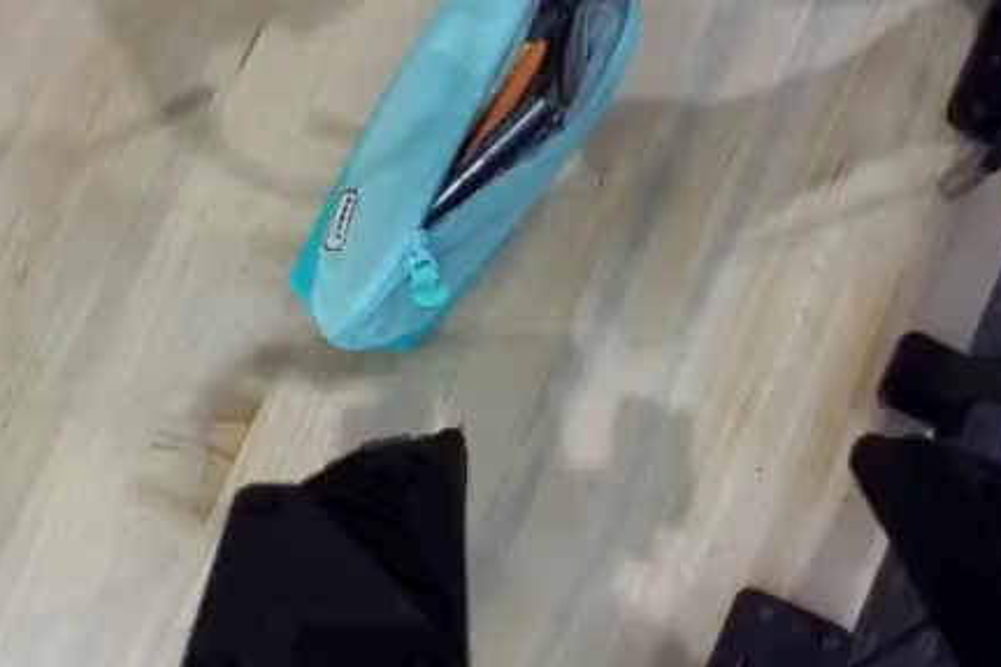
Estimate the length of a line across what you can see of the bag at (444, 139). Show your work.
Physical size ≈ 9.6 cm
Edge pixels: (381, 99), (537, 199)
Size in pixels = sqrt((537 - 381)^2 + (199 - 99)^2) = 185 px
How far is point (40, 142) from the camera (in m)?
0.464
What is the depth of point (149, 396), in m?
0.463
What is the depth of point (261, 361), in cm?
46.8
